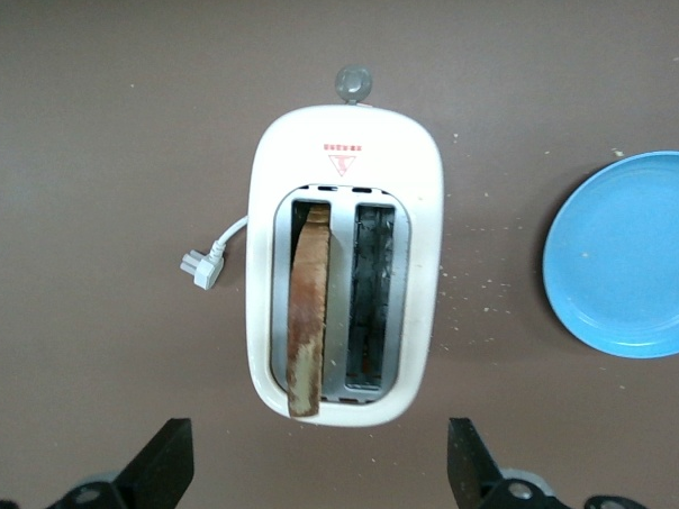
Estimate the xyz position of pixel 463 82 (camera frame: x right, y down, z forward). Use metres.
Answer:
(0.117, -0.162, 0.408)

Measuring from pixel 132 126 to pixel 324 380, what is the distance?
1.058ft

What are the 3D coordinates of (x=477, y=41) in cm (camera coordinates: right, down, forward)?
(12.7, -19.7, 40.1)

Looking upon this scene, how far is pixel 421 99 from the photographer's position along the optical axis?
41.4 cm

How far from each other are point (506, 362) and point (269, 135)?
0.34 metres

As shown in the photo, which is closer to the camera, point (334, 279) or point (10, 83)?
point (334, 279)

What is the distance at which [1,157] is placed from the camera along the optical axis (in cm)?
45.7

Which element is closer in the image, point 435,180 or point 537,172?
point 435,180

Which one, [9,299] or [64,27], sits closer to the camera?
[64,27]

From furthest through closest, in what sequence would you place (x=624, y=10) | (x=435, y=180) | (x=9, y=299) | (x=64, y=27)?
(x=9, y=299), (x=64, y=27), (x=624, y=10), (x=435, y=180)

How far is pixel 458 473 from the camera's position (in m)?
0.13

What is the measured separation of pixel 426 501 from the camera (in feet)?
1.61

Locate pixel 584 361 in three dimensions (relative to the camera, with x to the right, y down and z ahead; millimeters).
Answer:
(257, 112, 446)

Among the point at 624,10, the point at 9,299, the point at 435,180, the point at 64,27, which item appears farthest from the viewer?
the point at 9,299

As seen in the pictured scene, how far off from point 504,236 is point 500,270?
0.113 feet

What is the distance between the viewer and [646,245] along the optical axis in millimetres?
412

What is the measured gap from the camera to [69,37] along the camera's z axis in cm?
43.0

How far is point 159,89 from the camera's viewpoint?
0.43m

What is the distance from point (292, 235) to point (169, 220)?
8.66 inches

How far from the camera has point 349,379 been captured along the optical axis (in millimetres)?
309

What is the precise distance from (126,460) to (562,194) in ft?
1.85

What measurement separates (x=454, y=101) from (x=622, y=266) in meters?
0.23

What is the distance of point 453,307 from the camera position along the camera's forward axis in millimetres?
447
